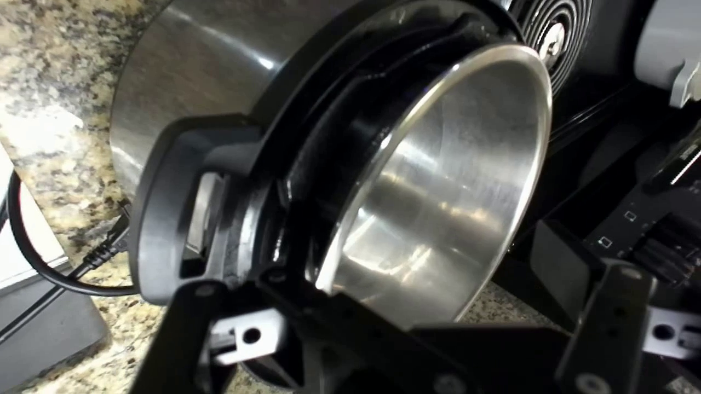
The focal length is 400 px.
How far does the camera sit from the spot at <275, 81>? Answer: It's roughly 14.8 centimetres from the lens.
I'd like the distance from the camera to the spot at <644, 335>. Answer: It's roughly 8.6 centimetres from the lens.
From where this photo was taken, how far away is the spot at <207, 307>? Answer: The camera is 10.0 centimetres from the spot at <207, 307>.
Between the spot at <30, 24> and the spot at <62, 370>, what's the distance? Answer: 27.1 centimetres or so.
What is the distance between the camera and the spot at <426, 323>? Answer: 28.5 centimetres from the camera.
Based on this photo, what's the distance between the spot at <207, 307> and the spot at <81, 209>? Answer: ~24.8 centimetres
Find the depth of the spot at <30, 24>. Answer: 22.9 centimetres from the camera.
